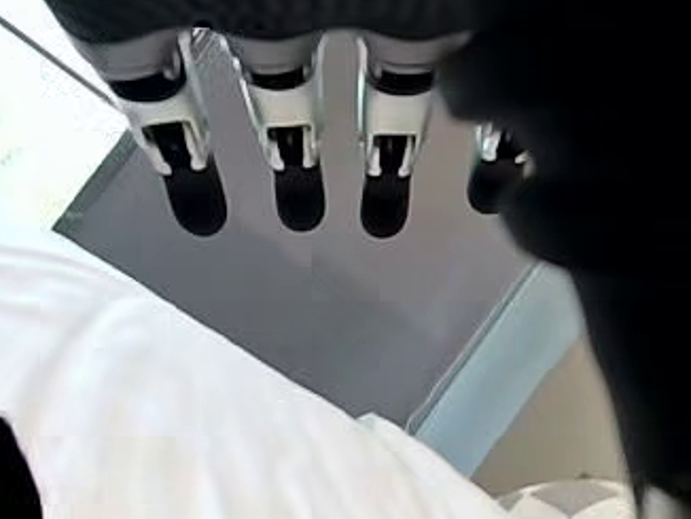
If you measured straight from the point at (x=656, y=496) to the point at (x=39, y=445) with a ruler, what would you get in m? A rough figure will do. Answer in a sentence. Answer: That's roughly 0.28m.
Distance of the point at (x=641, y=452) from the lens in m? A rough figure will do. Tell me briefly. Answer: Roughly 0.06m.
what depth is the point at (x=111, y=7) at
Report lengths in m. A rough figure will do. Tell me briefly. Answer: Depth: 0.08m.
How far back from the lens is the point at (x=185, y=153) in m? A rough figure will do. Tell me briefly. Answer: Estimated at 0.15m.
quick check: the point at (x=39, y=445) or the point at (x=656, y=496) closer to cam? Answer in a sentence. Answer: It's the point at (x=656, y=496).
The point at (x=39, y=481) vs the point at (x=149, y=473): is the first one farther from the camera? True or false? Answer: false
